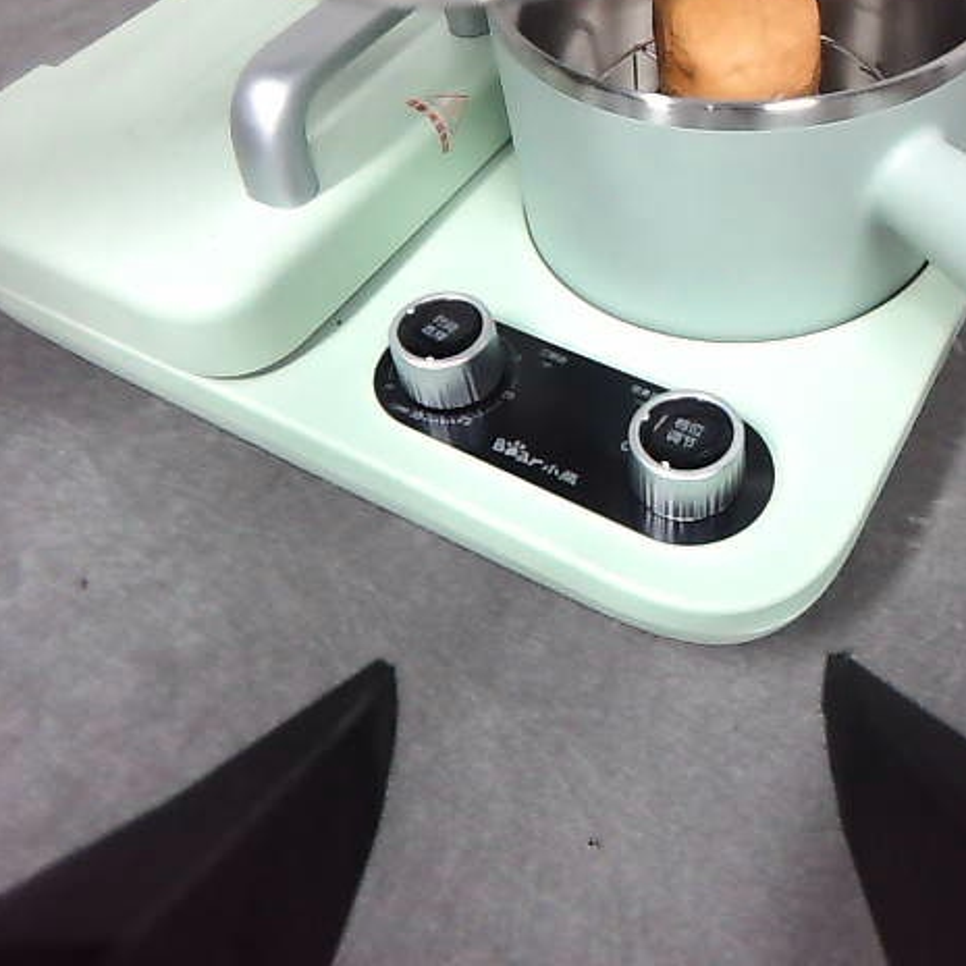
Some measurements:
### fingertips to the potatoes @ column 738, row 28, forward component along the tool axis only? No need to be exact.
200 mm.

### Need the left-right offset of the potatoes @ column 738, row 28 wrt the fingertips. No need to be exact.
39 mm right.

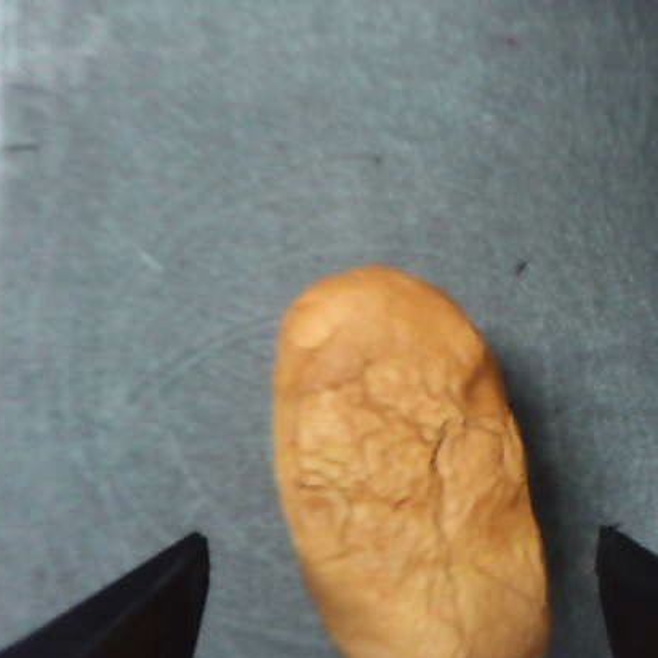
### fingertips to the potato, forward component along the tool axis only? No need to be exact.
16 mm.

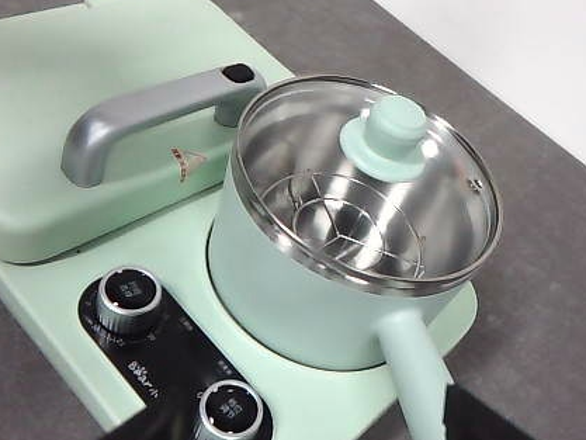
### fingertips to the chrome handle, forward component along the tool axis only? No need to be exact.
259 mm.

